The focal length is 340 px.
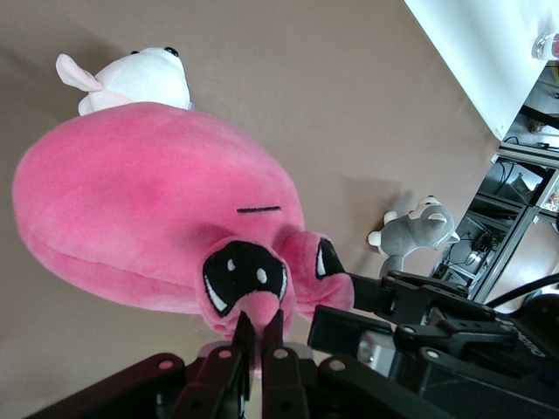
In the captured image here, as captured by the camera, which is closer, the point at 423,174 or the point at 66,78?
the point at 66,78

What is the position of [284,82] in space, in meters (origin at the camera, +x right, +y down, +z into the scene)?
(0.004, -0.234, 0.604)

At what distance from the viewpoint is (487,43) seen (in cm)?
88.1

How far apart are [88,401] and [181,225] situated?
103mm

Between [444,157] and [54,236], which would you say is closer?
[54,236]

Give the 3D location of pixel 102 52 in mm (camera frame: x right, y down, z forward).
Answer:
(-237, -212, 443)

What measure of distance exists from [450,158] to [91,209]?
101.2 cm

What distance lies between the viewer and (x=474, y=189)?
3.701 feet

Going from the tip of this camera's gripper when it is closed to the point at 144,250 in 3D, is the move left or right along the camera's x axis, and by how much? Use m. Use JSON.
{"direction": "left", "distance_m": 0.063}

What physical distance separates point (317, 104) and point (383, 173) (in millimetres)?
279

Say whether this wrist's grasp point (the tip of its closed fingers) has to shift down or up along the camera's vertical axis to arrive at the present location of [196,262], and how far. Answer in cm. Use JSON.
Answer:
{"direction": "up", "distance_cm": 3.5}

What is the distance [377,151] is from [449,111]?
272 millimetres

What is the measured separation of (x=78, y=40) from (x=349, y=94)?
0.48 metres

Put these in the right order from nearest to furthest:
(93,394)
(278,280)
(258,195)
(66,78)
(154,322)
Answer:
(93,394), (278,280), (258,195), (66,78), (154,322)

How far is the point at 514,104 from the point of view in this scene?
42.27 inches

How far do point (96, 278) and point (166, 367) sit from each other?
0.306ft

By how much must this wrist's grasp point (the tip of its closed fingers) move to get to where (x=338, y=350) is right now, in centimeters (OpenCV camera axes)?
(4.1, 1.2, 1.8)

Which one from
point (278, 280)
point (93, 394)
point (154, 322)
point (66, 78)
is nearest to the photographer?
point (93, 394)

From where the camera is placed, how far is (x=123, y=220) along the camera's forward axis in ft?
0.58

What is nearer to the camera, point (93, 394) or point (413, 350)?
point (93, 394)

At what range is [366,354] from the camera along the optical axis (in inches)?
6.84

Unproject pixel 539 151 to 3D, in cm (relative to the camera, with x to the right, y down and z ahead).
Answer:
(96.2, -23.1, 125.4)

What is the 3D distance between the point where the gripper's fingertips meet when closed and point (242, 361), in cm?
4.6

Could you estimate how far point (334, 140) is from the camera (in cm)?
71.5

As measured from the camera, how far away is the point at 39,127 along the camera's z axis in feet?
1.42

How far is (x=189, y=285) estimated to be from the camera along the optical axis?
0.18m

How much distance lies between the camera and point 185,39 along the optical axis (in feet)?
1.61
